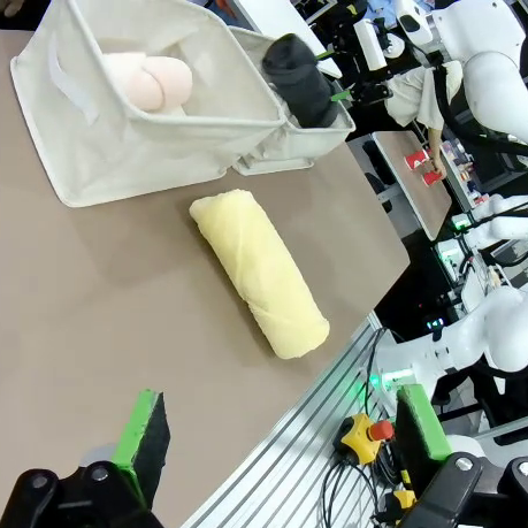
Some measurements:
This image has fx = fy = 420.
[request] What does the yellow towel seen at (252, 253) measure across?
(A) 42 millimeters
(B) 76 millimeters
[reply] B
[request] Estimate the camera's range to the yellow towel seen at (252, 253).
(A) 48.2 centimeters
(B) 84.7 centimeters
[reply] A
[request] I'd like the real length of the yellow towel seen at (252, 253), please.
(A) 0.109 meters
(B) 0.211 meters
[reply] B
